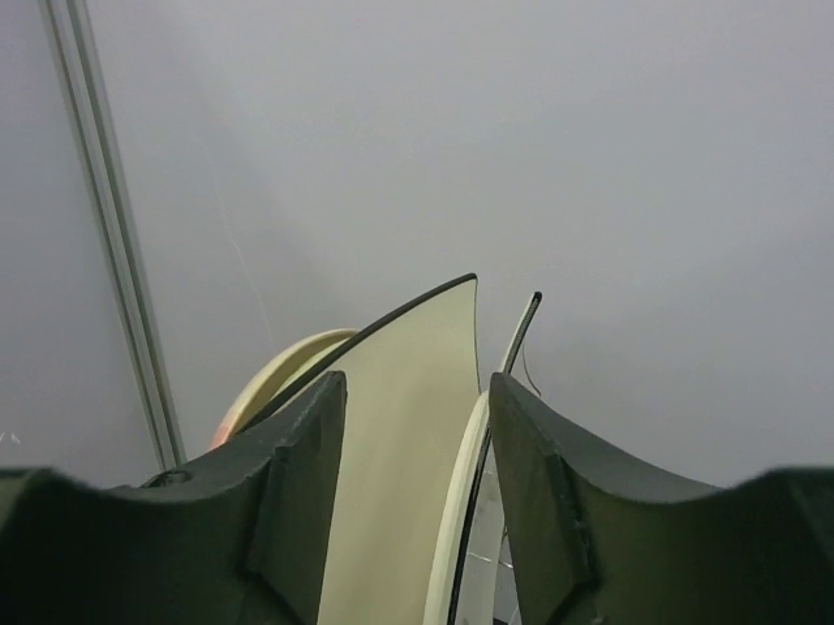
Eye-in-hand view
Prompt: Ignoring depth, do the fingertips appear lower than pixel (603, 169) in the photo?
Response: Yes.

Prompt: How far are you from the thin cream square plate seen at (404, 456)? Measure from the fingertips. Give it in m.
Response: Looks like 0.146 meters.

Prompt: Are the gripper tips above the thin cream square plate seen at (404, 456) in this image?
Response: Yes.

